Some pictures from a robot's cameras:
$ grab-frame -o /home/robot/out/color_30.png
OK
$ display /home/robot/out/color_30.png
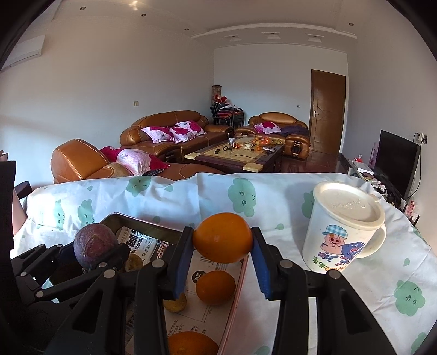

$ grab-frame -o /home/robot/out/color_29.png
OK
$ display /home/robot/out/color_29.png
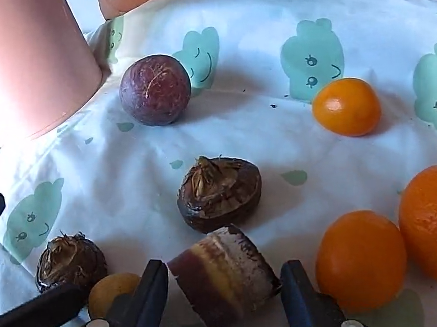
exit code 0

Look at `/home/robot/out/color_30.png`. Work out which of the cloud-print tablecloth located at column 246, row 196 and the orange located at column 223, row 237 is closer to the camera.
The orange

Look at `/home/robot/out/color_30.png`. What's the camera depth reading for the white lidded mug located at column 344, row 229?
Roughly 0.125 m

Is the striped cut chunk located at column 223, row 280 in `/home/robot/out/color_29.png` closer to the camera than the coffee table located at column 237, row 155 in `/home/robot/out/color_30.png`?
Yes

